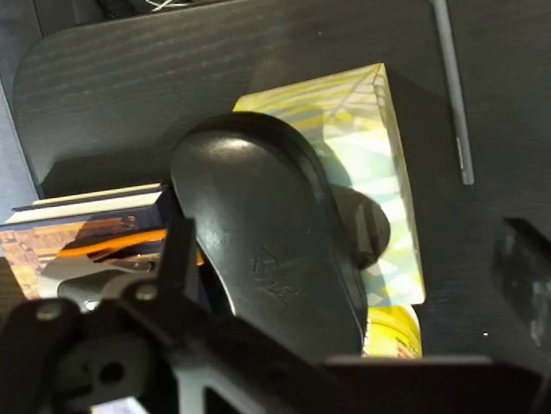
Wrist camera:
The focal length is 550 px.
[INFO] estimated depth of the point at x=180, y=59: 16.3 inches
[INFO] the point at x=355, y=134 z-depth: 11.3 inches
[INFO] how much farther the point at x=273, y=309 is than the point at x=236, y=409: 8.3 inches
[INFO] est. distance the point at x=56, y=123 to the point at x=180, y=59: 5.2 inches
